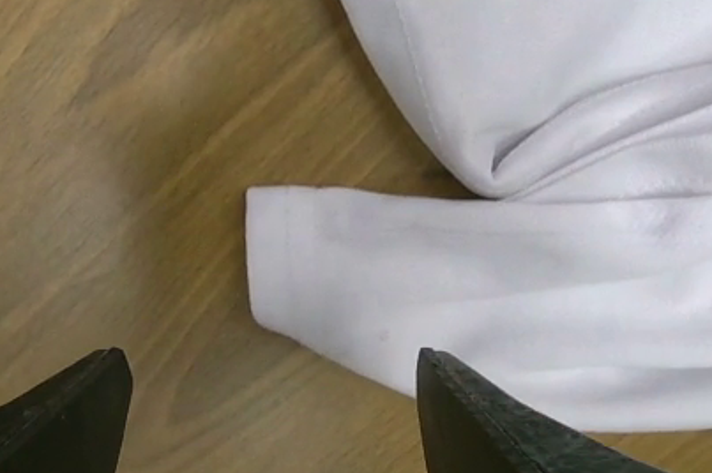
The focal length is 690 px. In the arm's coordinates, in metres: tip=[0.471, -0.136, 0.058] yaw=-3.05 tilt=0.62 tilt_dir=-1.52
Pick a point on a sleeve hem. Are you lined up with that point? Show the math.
Sleeve hem: at (304, 255)
Going straight down, the gripper lands at: (272, 318)
Offset right in the image ≈ 0.009 m
Offset up in the image ≈ 0.016 m
Image right, in the arm's axes = (cos(yaw), sin(yaw)) = (cos(-3.05), sin(-3.05)) = (-0.996, -0.091)
Image up, in the arm's axes = (-sin(yaw), cos(yaw)) = (0.091, -0.996)
Move = offset right × image right + offset up × image up = 0.009 × (-0.996, -0.091) + 0.016 × (0.091, -0.996) = (-0.008, -0.017) m
Goal = tip + move = (0.471, -0.136) + (-0.008, -0.017) = (0.463, -0.153) m
Length of the move = √((-0.008)² + (-0.017)²) = 0.019 m
Lined up (within 0.02 m)? 0.019 < 0.02, so yes
